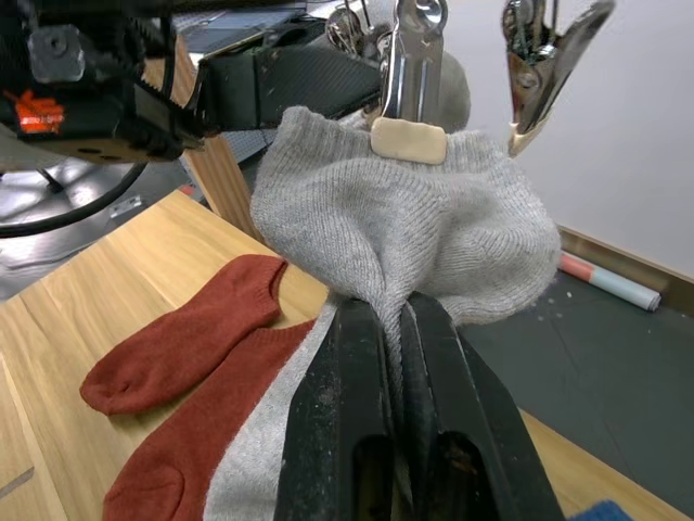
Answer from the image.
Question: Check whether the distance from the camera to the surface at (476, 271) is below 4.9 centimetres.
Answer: no

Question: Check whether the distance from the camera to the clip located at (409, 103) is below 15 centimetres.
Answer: yes

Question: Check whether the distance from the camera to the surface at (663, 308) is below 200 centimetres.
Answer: yes

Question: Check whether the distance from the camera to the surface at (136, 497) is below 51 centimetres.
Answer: yes

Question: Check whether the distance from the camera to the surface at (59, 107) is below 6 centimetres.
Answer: no

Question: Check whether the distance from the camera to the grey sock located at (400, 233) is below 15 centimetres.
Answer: yes

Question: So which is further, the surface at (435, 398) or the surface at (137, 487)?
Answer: My answer is the surface at (137, 487).

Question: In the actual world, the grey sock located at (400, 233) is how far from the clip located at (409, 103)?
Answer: I'd say 4.0 centimetres.

